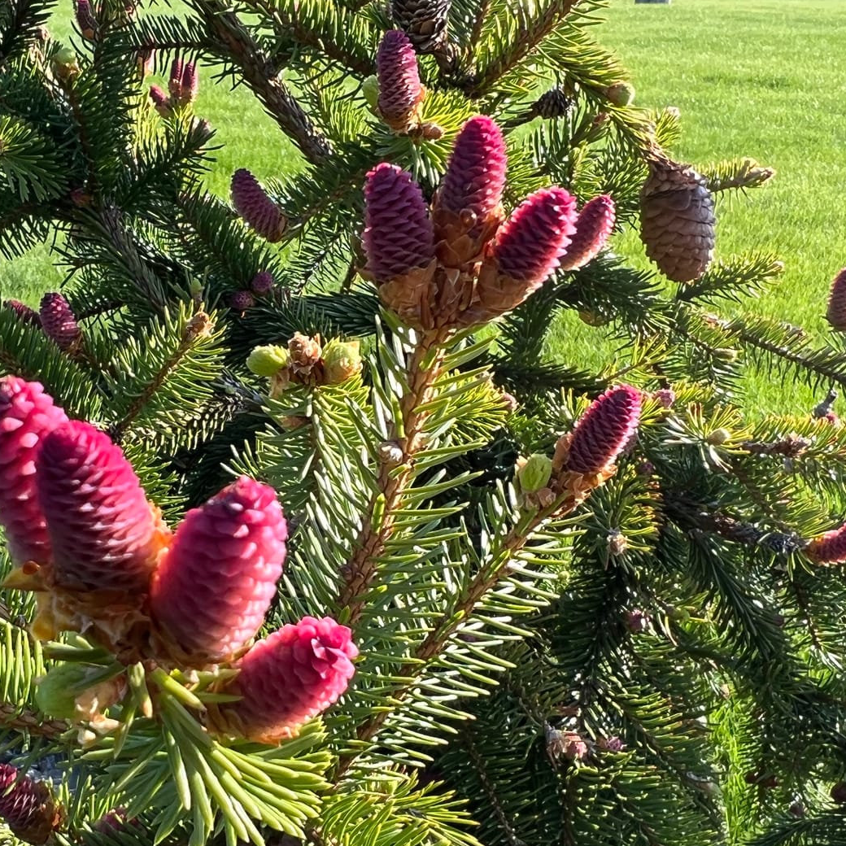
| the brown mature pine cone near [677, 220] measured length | 3.9 cm |
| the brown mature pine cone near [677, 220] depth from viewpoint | 47.1 cm |
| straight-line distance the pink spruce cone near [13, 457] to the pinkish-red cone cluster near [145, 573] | 2.7 cm |
